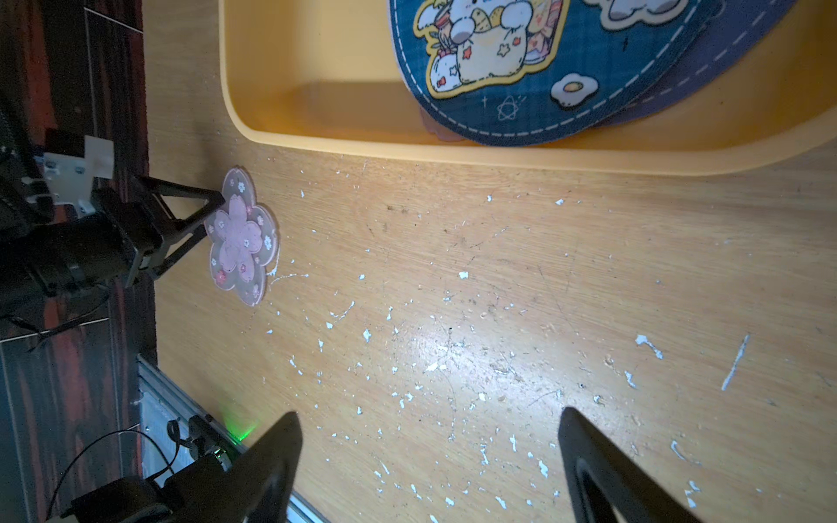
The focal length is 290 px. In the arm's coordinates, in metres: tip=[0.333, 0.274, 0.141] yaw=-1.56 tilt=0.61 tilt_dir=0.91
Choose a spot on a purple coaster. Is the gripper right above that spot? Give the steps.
Purple coaster: pixel (742, 20)
Going straight down, the gripper lands at: (509, 320)
Error right in the picture ≈ 0.103 m
Error up in the picture ≈ 0.151 m
Picture right, in the arm's axes = (cos(yaw), sin(yaw)) = (cos(-1.56), sin(-1.56)) = (0.011, -1.000)
Picture up, in the arm's axes = (-sin(yaw), cos(yaw)) = (1.000, 0.011)
Move = error right × picture right + error up × picture up = 0.103 × (0.011, -1.000) + 0.151 × (1.000, 0.011) = (0.152, -0.101) m
New position = tip + move = (0.333, 0.274) + (0.152, -0.101) = (0.485, 0.173) m
Distance to move = √(0.152² + (-0.101)²) = 0.182 m
Lined up (within 0.02 m)? 0.182 ≥ 0.02, so no
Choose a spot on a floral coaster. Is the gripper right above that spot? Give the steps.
Floral coaster: pixel (242, 229)
Going straight down, the gripper lands at: (509, 320)
Error right in the picture ≈ -0.317 m
Error up in the picture ≈ 0.058 m
Picture right, in the arm's axes = (cos(yaw), sin(yaw)) = (cos(-1.56), sin(-1.56)) = (0.011, -1.000)
Picture up, in the arm's axes = (-sin(yaw), cos(yaw)) = (1.000, 0.011)
Move = error right × picture right + error up × picture up = -0.317 × (0.011, -1.000) + 0.058 × (1.000, 0.011) = (0.055, 0.318) m
New position = tip + move = (0.333, 0.274) + (0.055, 0.318) = (0.388, 0.592) m
Distance to move = √(0.055² + 0.318²) = 0.323 m
Lined up (within 0.02 m)? 0.323 ≥ 0.02, so no
